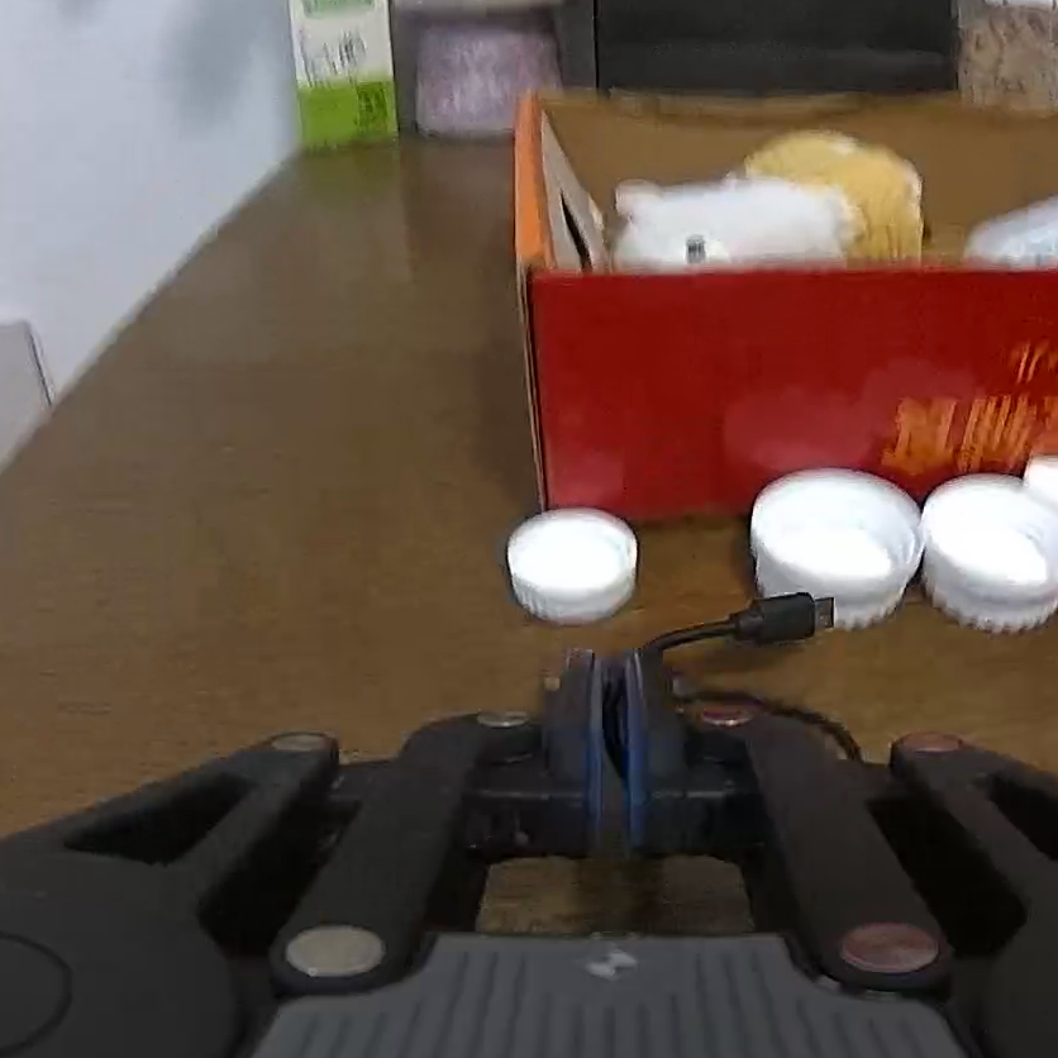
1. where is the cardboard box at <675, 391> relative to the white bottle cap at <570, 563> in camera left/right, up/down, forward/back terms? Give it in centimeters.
right by 2.4 centimetres, up by 3.9 centimetres and forward by 0.3 centimetres
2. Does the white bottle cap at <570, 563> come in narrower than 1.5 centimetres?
no
